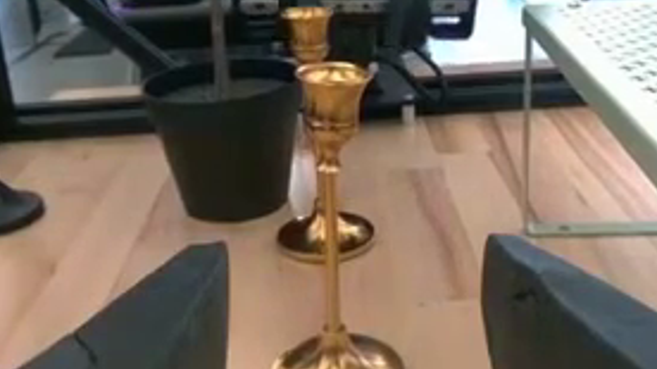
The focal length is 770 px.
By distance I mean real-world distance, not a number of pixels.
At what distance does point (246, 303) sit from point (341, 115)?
180mm

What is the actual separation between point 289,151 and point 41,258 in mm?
193

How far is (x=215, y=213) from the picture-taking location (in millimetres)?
567

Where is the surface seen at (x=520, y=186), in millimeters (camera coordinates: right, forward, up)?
(144, 593, -1)

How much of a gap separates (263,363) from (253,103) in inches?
7.66

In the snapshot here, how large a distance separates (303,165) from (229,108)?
0.139 m

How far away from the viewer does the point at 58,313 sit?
0.466 m

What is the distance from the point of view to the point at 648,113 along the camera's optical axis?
0.282 meters

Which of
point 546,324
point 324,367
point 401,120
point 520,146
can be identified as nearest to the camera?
point 546,324

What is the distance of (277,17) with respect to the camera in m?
0.585

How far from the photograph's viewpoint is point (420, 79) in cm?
77.8

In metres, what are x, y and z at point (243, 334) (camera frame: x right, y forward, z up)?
(-0.048, 0.436, -0.083)

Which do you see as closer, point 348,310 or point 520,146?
point 348,310

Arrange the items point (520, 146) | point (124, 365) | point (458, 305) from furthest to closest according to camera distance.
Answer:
point (520, 146) → point (458, 305) → point (124, 365)

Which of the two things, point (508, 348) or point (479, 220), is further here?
point (479, 220)

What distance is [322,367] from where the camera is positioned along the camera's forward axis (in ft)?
1.269

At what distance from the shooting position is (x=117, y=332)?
73 millimetres

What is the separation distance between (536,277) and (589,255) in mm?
430

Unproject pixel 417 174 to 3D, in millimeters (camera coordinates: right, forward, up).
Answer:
(71, 628, 9)

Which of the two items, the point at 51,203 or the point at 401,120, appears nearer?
the point at 51,203

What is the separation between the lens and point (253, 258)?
0.515m

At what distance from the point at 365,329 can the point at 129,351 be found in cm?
37.4

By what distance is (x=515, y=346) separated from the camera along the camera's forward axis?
0.095 metres
